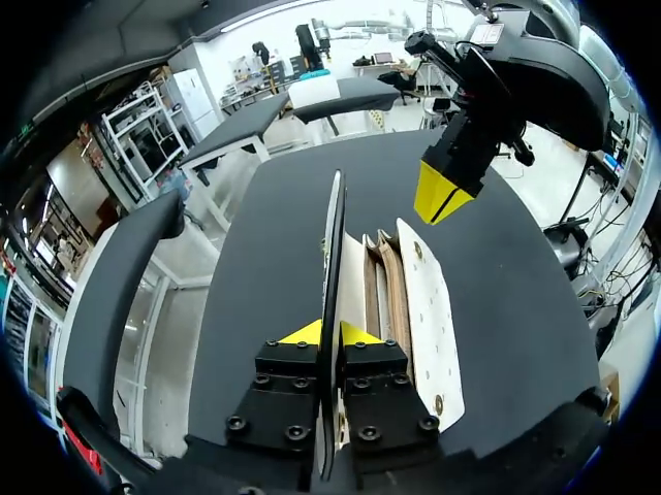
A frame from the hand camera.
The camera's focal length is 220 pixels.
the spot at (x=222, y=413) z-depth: 23.1 centimeters
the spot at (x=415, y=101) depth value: 331.6 centimeters
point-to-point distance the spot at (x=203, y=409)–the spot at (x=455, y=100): 48.6 centimeters
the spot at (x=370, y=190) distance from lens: 47.8 centimeters
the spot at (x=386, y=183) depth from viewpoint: 48.3 centimeters
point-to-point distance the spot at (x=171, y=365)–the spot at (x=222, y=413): 140.4 centimeters
